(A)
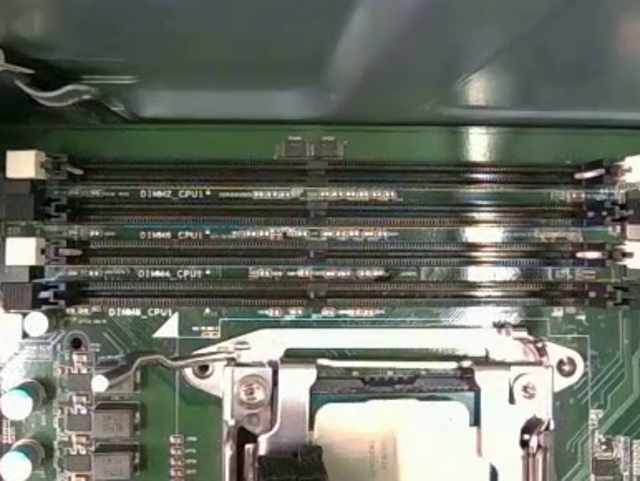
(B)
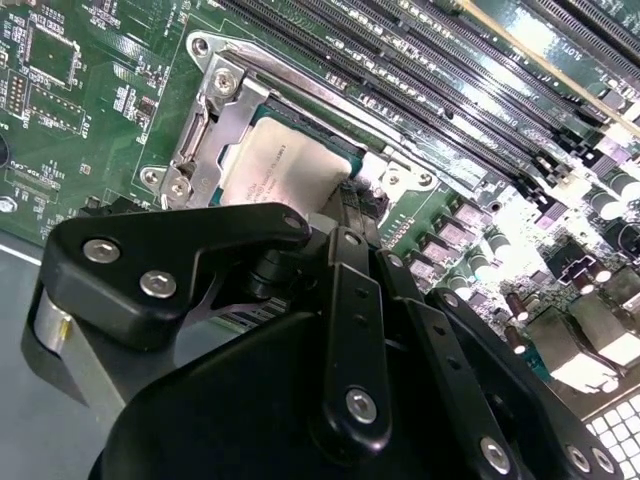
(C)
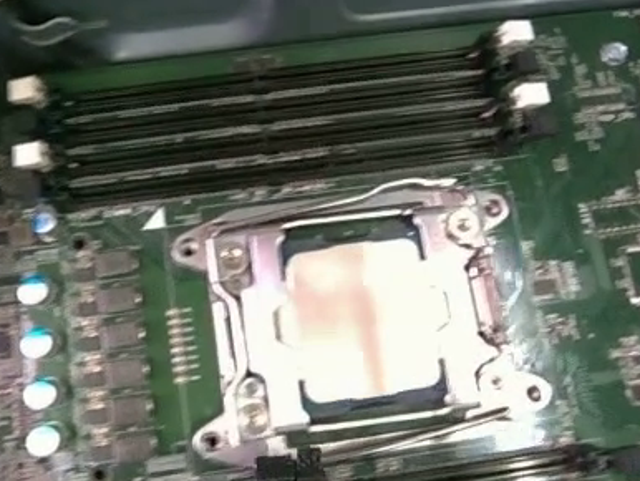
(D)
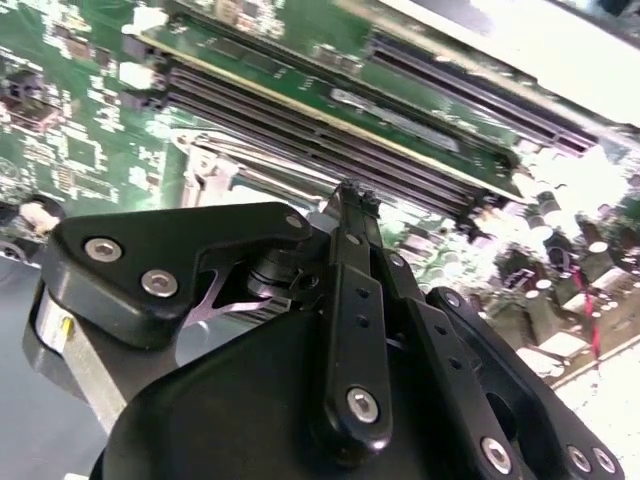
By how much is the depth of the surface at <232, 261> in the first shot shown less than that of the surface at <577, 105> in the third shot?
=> 54 millimetres
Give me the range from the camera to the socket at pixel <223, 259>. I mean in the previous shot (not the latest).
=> 191 millimetres
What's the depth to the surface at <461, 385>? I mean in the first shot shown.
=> 170 millimetres
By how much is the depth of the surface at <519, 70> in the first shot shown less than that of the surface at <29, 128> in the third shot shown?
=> 42 millimetres
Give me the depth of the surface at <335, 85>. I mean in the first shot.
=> 149 millimetres
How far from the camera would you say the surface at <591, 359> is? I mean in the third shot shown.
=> 204 millimetres
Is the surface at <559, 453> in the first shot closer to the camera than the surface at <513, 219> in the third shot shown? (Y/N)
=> Y
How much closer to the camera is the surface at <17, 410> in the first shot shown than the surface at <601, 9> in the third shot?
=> 77 millimetres
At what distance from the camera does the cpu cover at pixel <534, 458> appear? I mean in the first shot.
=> 170 millimetres
